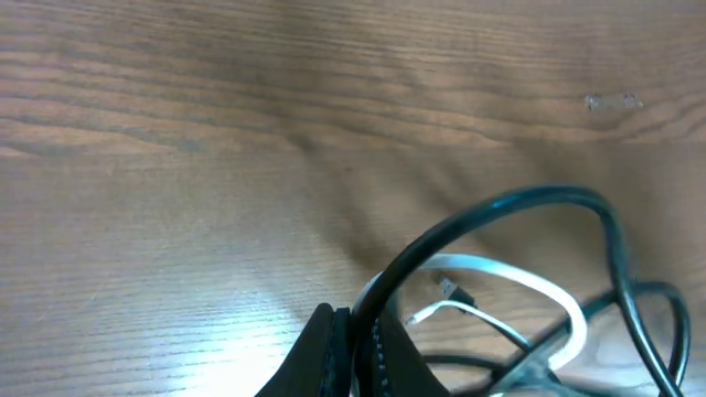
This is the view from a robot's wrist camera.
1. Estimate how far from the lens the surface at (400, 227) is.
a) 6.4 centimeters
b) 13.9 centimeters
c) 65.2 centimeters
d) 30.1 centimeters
d) 30.1 centimeters
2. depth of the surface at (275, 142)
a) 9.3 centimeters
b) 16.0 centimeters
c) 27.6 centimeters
c) 27.6 centimeters
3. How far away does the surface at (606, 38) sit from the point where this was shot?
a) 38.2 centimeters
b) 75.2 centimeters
a) 38.2 centimeters
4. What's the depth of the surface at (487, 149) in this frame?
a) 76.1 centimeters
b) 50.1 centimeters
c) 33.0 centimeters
c) 33.0 centimeters
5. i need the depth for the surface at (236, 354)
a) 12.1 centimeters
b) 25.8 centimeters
b) 25.8 centimeters
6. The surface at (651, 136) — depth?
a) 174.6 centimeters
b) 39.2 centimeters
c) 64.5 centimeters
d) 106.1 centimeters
b) 39.2 centimeters
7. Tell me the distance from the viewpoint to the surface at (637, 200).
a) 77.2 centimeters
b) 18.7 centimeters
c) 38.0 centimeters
c) 38.0 centimeters
